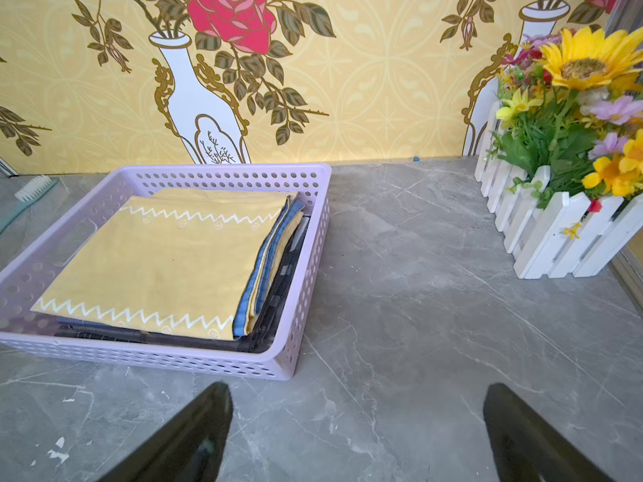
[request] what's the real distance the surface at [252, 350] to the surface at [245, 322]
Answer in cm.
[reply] Roughly 3.5 cm.
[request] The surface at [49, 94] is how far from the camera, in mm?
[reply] Roughly 555 mm.
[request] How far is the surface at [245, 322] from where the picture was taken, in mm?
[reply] Roughly 263 mm.
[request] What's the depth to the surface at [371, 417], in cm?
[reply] Roughly 25.6 cm.
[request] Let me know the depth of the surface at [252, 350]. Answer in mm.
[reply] Roughly 280 mm.
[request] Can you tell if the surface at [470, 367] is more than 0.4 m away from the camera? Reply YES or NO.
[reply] NO.
